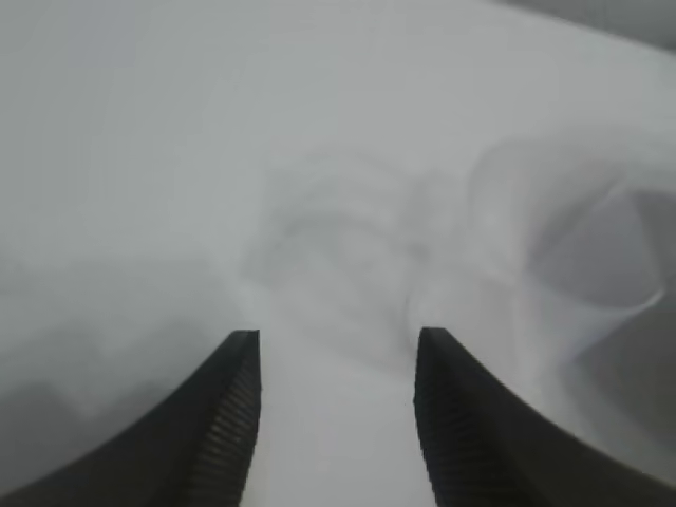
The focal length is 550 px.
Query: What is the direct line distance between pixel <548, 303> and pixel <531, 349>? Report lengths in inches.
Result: About 1.1 inches.
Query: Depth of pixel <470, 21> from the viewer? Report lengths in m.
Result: About 0.422 meters.
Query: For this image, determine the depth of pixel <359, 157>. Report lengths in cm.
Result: About 30.0 centimeters.
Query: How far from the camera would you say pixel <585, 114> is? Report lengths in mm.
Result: About 376 millimeters.
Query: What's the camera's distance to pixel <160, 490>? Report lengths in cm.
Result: About 6.4 centimeters.
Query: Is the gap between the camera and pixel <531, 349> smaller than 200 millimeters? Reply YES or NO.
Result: NO.
